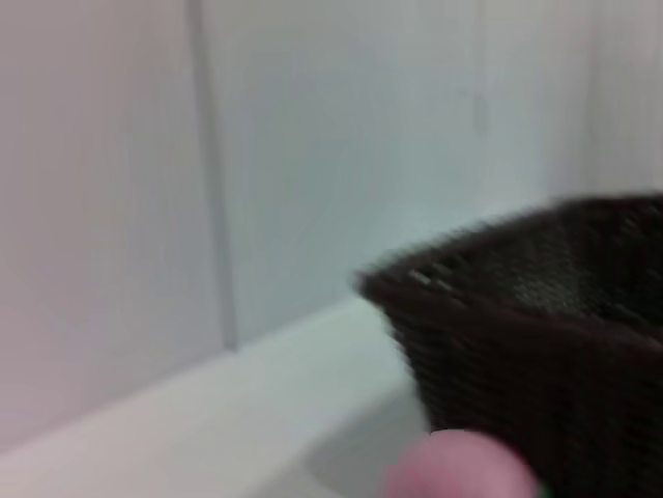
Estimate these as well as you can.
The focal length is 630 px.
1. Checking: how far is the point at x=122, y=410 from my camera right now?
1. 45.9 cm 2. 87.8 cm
1
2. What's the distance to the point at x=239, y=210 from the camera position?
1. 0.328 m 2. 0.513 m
2
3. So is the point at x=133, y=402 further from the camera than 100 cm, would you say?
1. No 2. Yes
1
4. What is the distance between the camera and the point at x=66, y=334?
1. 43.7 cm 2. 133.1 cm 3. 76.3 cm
1
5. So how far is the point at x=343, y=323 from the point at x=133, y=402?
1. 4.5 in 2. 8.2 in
2
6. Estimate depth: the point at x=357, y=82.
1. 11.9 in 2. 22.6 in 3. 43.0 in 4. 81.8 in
2
